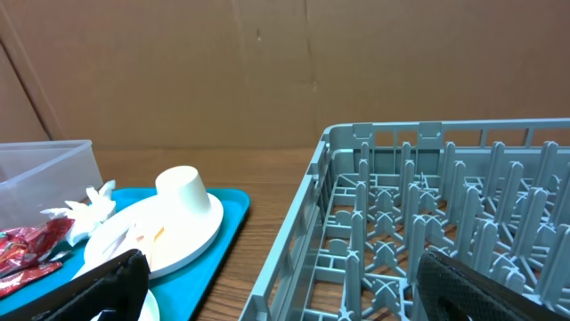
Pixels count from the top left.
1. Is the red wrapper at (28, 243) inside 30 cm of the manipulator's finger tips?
no
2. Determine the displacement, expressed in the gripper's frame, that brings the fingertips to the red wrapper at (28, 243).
left: 33.5 cm, down: 18.6 cm and forward: 22.2 cm
